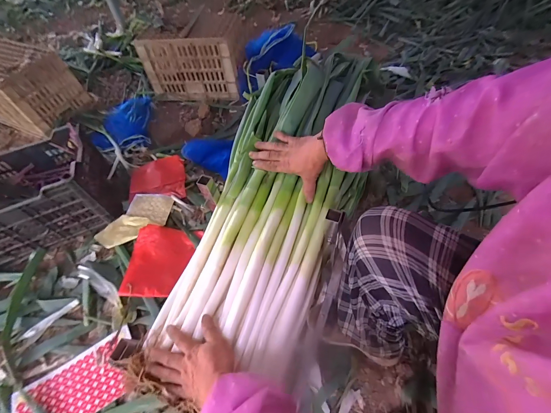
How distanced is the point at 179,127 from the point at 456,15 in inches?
79.97

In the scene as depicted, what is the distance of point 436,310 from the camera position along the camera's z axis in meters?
0.381

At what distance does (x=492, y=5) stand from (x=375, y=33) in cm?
74.9

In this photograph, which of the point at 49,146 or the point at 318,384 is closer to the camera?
the point at 318,384

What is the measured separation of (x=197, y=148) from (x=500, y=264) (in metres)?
1.085

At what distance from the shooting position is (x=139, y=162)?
1.165 metres

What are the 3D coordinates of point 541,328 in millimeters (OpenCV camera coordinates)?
(199, 92, 196)

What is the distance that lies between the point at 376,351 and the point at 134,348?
53.2 cm

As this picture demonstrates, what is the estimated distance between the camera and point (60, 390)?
0.689 metres

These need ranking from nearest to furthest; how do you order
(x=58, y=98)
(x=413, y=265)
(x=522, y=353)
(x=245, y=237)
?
1. (x=522, y=353)
2. (x=413, y=265)
3. (x=245, y=237)
4. (x=58, y=98)

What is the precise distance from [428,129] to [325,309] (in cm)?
43.6

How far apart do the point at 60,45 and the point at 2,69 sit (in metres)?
1.056

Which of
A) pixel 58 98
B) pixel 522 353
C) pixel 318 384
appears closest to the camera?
pixel 522 353

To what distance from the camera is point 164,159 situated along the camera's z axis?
112.0 centimetres

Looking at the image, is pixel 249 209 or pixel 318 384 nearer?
pixel 249 209

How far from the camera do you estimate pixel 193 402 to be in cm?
39.2

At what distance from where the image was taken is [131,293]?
790 millimetres

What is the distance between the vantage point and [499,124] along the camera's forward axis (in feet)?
0.863

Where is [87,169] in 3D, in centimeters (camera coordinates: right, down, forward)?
(-65.2, -13.0, 90.5)

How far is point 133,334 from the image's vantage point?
0.746 meters

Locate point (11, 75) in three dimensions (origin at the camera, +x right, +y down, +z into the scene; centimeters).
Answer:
(-116.2, -57.7, 114.6)

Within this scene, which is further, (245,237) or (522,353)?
(245,237)

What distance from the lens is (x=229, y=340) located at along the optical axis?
1.430 feet
